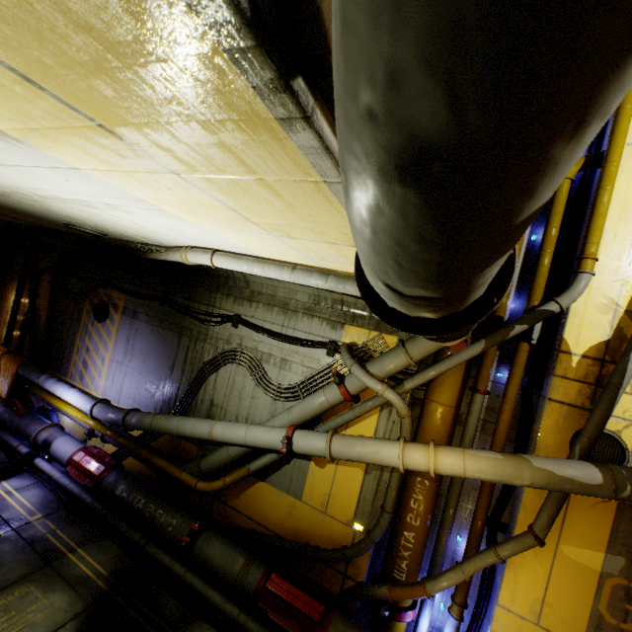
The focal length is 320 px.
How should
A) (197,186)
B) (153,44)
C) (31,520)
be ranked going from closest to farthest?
(153,44), (197,186), (31,520)

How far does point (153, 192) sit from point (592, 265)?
6958mm

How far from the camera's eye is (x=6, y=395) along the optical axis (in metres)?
11.0

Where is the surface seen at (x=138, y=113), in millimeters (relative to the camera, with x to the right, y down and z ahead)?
(-763, -874, 1360)

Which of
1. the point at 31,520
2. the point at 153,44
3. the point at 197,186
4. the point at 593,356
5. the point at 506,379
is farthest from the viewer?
the point at 31,520

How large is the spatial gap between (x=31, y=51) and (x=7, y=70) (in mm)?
299

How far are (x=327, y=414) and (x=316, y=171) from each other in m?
6.96

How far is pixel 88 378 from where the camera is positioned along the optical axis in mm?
11398

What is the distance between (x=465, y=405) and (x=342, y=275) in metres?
4.75

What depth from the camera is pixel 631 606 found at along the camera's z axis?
17.4ft

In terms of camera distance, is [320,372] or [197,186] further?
[320,372]

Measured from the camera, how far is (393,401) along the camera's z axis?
21.1 ft

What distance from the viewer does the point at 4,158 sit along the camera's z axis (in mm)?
2695

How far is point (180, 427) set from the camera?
26.1 feet

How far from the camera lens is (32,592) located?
20.0ft

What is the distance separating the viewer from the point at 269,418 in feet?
27.4

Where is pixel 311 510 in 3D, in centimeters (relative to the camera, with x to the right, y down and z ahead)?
(-11, 470, 766)

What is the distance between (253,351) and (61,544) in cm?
610

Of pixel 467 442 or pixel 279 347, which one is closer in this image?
pixel 467 442

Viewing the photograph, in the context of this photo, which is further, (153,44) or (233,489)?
(233,489)

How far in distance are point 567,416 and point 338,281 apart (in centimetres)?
524

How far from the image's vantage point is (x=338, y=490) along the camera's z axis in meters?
7.45

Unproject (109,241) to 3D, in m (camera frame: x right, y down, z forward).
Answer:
(-5.14, -1.85, 7.86)
